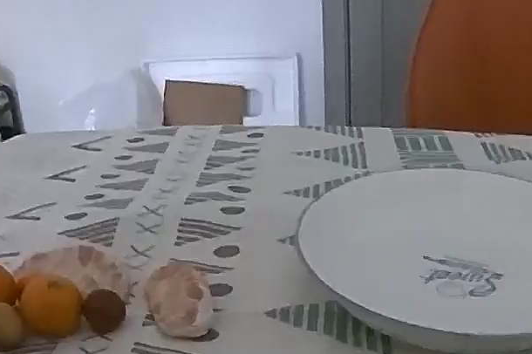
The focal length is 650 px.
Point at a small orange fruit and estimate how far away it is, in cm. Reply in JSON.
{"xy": [49, 306], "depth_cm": 37.6}
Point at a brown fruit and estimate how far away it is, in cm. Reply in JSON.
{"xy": [103, 310], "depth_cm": 38.4}
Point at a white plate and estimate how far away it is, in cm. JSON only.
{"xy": [446, 259], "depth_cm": 41.9}
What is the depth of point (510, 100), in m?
0.815
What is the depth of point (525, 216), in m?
0.423
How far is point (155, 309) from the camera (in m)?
0.395
